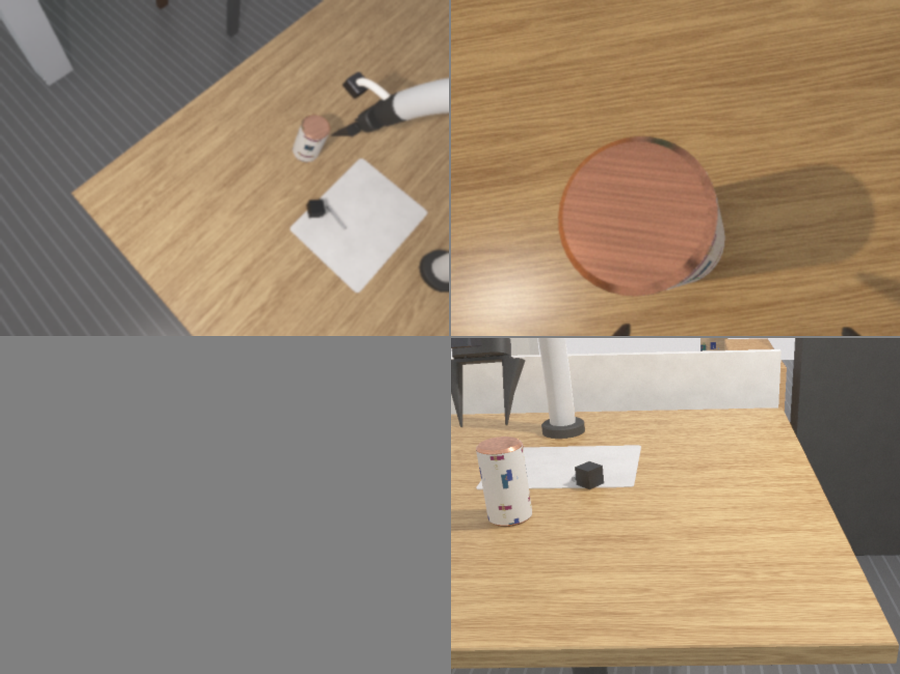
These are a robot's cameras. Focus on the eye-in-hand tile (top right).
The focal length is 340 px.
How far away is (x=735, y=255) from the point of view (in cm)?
24.0

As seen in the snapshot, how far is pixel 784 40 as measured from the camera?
284 millimetres

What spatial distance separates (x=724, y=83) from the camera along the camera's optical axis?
28.2cm

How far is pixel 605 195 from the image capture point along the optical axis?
139mm

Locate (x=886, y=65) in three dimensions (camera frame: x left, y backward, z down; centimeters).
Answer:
(-16.6, -26.3, -8.0)

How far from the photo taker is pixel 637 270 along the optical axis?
12.8 centimetres

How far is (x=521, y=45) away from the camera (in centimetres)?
32.4

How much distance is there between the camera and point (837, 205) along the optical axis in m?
0.24

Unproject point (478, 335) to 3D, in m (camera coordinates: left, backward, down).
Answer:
(0.146, -0.254, 0.126)

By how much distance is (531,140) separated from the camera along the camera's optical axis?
295 mm

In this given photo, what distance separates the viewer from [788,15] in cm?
29.0
